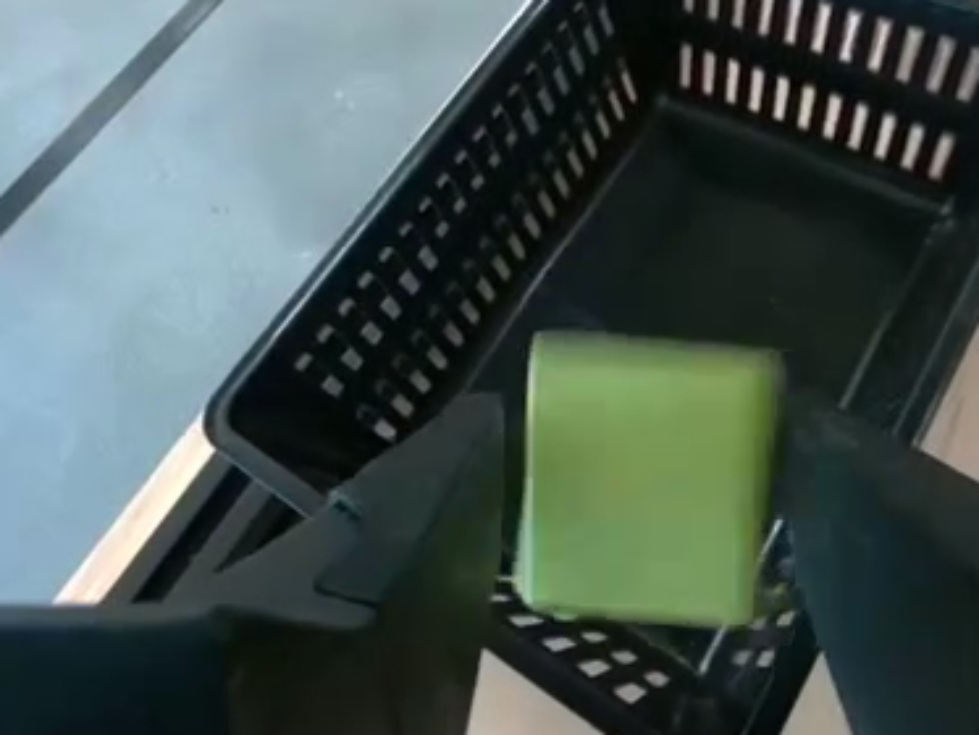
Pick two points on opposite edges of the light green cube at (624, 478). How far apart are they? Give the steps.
True size ≈ 2.9 cm
Edges: (525, 471), (770, 490)
Size in pixels = √((770 - 525)² + (490 - 471)²) = 246 px
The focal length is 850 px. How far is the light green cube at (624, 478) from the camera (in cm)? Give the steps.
Distance = focal length × true size / size in pixels = 850 × 2.9 / 246 = 10.0 cm
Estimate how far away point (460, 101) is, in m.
0.19
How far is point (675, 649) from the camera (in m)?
0.17
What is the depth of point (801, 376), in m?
0.20
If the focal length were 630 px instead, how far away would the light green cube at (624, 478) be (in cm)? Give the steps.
Distance = focal length × true size / size in pixels = 630 × 2.9 / 246 = 7.4 cm
